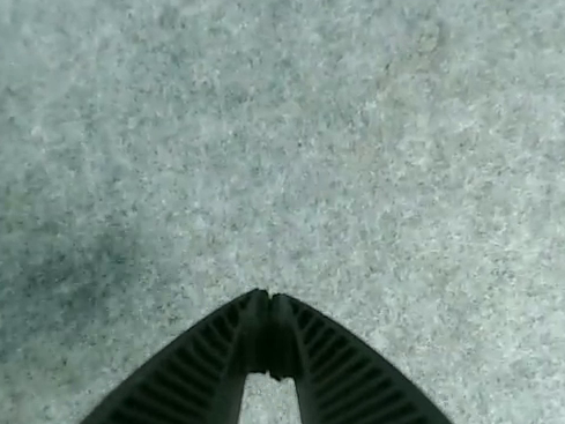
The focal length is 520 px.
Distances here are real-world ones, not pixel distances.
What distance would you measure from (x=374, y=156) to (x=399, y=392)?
113mm

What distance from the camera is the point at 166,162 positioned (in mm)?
189

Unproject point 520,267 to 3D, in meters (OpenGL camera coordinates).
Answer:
(0.091, -0.021, -0.194)

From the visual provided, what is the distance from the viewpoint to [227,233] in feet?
0.625

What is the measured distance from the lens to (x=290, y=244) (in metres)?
0.191

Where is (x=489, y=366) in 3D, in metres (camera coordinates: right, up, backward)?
(0.079, -0.059, -0.196)

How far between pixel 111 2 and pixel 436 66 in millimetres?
118

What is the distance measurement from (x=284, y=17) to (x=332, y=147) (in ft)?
0.162

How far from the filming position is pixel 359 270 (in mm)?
193

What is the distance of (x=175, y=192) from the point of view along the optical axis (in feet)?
0.621

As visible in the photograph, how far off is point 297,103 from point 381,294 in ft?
0.253

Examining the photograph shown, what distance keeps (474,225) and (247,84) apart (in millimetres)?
99

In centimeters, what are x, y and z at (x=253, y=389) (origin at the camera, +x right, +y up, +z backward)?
(-1.1, -6.6, -19.3)

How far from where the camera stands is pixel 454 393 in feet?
0.644

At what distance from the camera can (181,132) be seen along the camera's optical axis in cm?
18.9

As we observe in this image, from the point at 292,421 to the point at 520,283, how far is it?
0.100 metres

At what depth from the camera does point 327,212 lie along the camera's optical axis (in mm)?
191

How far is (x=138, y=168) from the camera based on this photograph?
0.189 m
